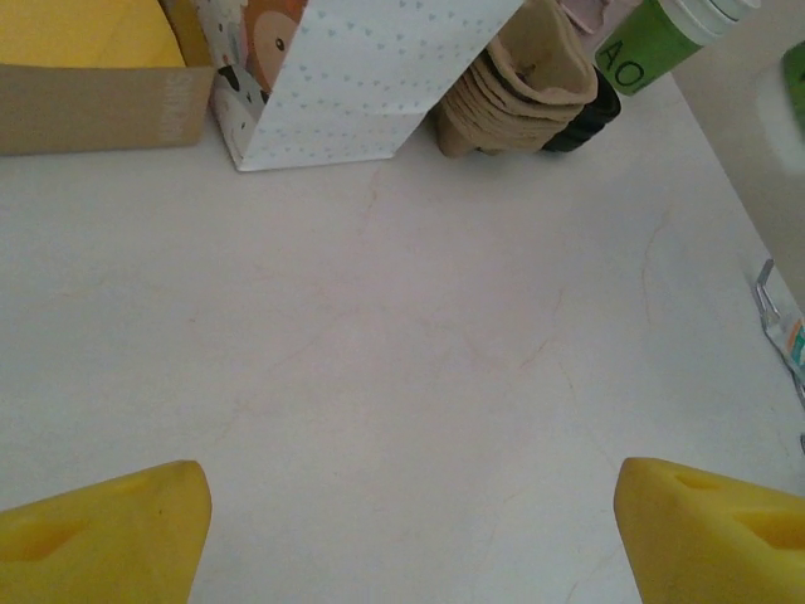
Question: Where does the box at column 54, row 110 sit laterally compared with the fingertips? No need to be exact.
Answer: left 15 cm

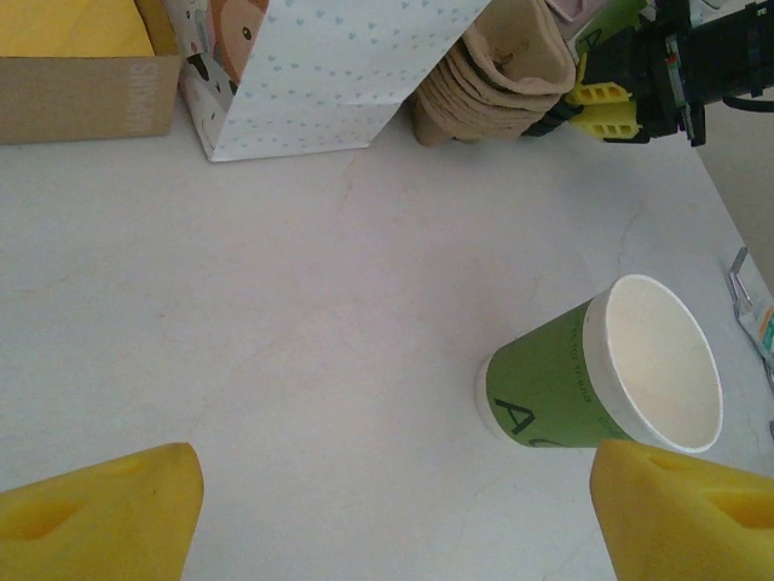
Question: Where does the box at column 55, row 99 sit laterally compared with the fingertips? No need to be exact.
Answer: left 15 cm

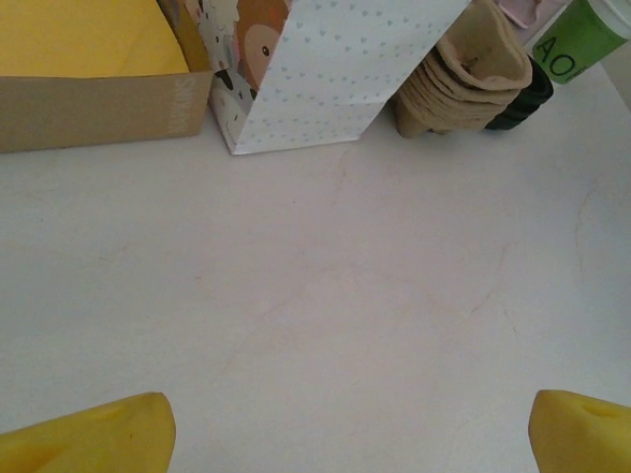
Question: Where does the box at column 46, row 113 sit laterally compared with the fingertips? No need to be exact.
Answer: left 15 cm

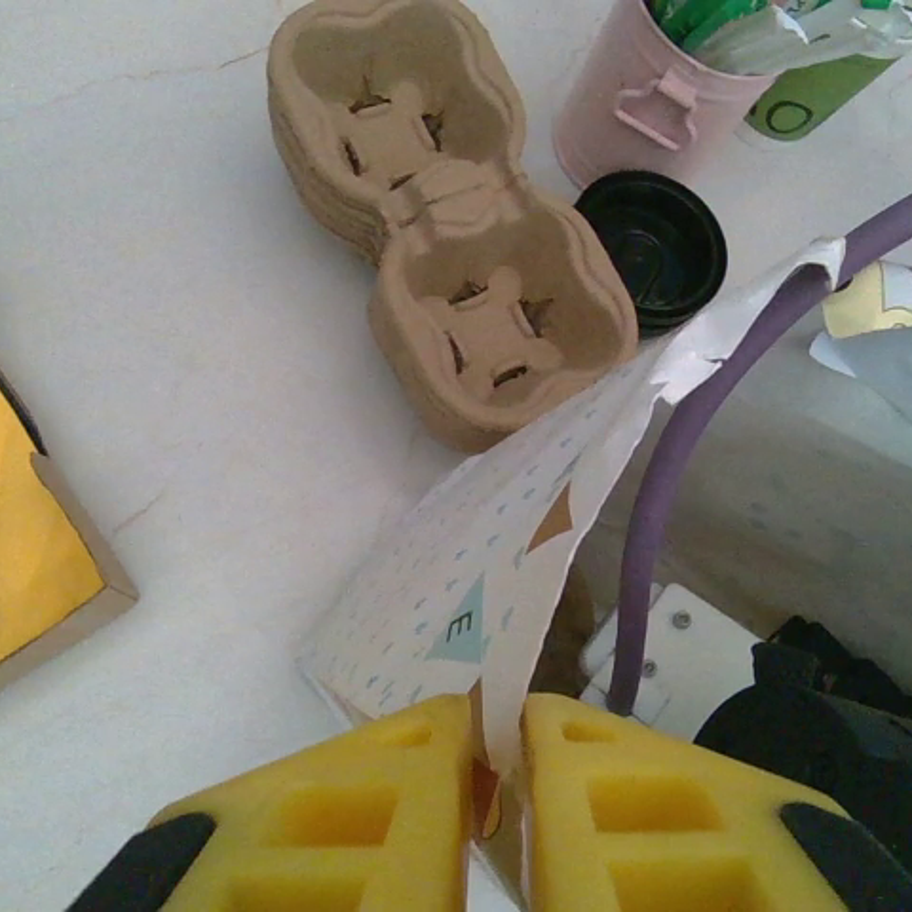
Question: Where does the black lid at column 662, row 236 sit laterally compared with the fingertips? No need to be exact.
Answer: right 10 cm

